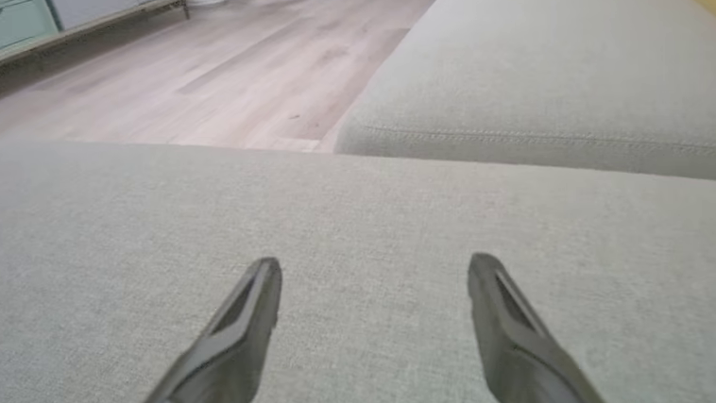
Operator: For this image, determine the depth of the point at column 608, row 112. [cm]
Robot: 49.3 cm
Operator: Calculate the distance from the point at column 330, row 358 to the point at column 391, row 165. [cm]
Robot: 20.5 cm
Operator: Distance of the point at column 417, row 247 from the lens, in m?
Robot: 0.268 m
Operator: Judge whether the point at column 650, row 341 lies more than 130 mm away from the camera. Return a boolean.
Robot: true
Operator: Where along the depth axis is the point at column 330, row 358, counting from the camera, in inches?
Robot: 8.1 in
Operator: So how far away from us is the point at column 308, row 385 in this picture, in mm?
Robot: 196 mm
